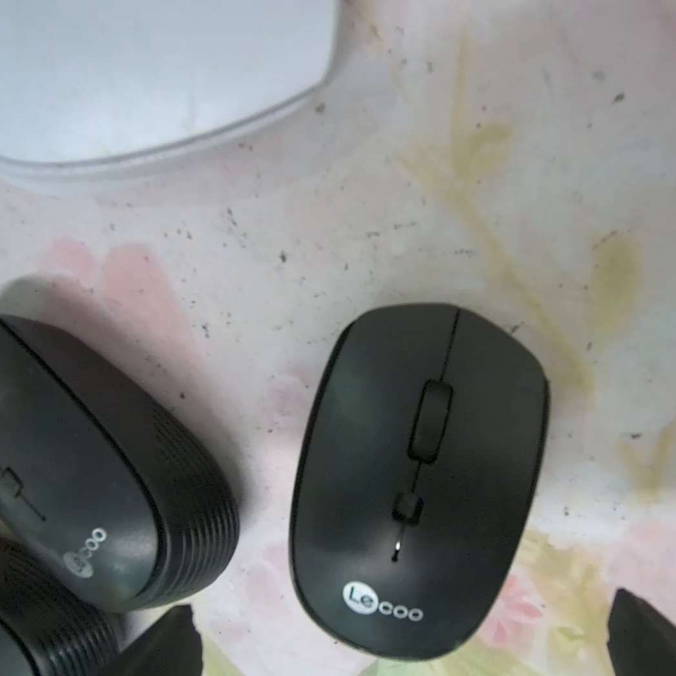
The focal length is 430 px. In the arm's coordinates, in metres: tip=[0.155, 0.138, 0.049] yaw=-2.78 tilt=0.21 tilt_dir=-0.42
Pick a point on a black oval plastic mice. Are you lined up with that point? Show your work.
Black oval plastic mice: at (431, 407)
Spot straight below the gripper: (412, 574)
Error right in the image: about 0.004 m
Error up in the image: about 0.041 m
Image right, in the arm's axes = (cos(yaw), sin(yaw)) = (cos(-2.78), sin(-2.78)) = (-0.935, -0.354)
Image up, in the arm's axes = (-sin(yaw), cos(yaw)) = (0.354, -0.935)
Move = error right * image right + error up * image up = 0.004 * (-0.935, -0.354) + 0.041 * (0.354, -0.935) = (0.011, -0.040) m
Goal = tip + move = (0.155, 0.138) + (0.011, -0.040) = (0.166, 0.098) m
Length of the move = sqrt(0.011^2 + (-0.040)^2) = 0.041 m
Lined up (within 0.02 m)? 0.041 >= 0.02, so no
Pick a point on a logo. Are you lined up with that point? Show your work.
Logo: at (362, 600)
Spot straight below the gripper: (412, 574)
Error right in the image: about -0.013 m
Error up in the image: about -0.009 m
Image right, in the arm's axes = (cos(yaw), sin(yaw)) = (cos(-2.78), sin(-2.78)) = (-0.935, -0.354)
Image up, in the arm's axes = (-sin(yaw), cos(yaw)) = (0.354, -0.935)
Move = error right * image right + error up * image up = -0.013 * (-0.935, -0.354) + (-0.009) * (0.354, -0.935) = (0.009, 0.013) m
Goal = tip + move = (0.155, 0.138) + (0.009, 0.013) = (0.164, 0.151) m
Length of the move = sqrt(0.009^2 + 0.013^2) = 0.016 m
Lined up (within 0.02 m)? 0.016 < 0.02, so yes
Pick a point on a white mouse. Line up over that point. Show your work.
White mouse: at (74, 92)
Spot straight below the gripper: (412, 574)
Error right in the image: about -0.064 m
Error up in the image: about 0.100 m
Image right, in the arm's axes = (cos(yaw), sin(yaw)) = (cos(-2.78), sin(-2.78)) = (-0.935, -0.354)
Image up, in the arm's axes = (-sin(yaw), cos(yaw)) = (0.354, -0.935)
Move = error right * image right + error up * image up = -0.064 * (-0.935, -0.354) + 0.100 * (0.354, -0.935) = (0.095, -0.071) m
Goal = tip + move = (0.155, 0.138) + (0.095, -0.071) = (0.250, 0.067) m
Length of the move = sqrt(0.095^2 + (-0.071)^2) = 0.119 m
Lined up already (within 0.02 m)? 0.119 >= 0.02, so no
